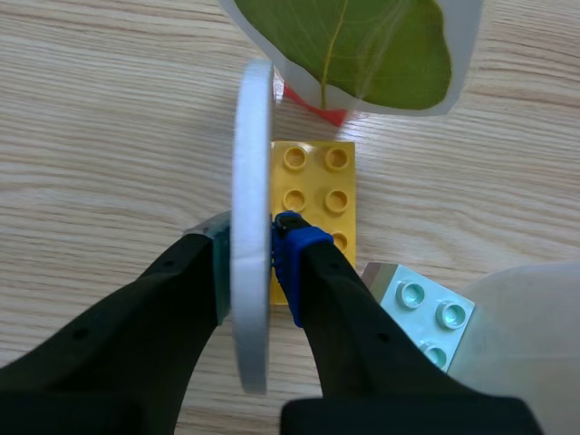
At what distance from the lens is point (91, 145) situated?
0.164m

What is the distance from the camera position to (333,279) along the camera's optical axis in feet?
0.274

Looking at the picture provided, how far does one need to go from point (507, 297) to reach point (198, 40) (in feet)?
0.646

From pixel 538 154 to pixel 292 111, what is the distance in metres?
0.129

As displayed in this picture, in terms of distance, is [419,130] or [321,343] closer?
[321,343]

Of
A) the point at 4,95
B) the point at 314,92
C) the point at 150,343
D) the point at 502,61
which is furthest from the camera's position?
the point at 502,61

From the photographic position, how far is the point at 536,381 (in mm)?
158

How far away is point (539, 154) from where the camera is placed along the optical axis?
181 mm

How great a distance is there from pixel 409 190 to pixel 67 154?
16.2 cm

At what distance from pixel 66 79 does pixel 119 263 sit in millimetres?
92

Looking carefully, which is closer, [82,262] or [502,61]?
[82,262]

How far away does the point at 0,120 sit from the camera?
162 mm

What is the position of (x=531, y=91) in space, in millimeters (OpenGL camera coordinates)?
(125, 66, -185)

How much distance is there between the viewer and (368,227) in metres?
0.170

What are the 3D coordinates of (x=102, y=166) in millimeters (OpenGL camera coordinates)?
(-89, 23, -163)

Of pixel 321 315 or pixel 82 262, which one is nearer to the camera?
pixel 321 315

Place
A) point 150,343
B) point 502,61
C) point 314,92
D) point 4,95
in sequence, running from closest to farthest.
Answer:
point 150,343 < point 314,92 < point 4,95 < point 502,61

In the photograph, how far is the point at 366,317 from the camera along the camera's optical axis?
0.229ft

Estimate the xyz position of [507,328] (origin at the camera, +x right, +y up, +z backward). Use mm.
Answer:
(101, -54, -167)

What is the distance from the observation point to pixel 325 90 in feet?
0.443

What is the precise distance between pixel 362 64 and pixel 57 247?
0.149 meters

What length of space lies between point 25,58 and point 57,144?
0.149ft

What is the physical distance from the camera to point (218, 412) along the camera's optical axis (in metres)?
0.154
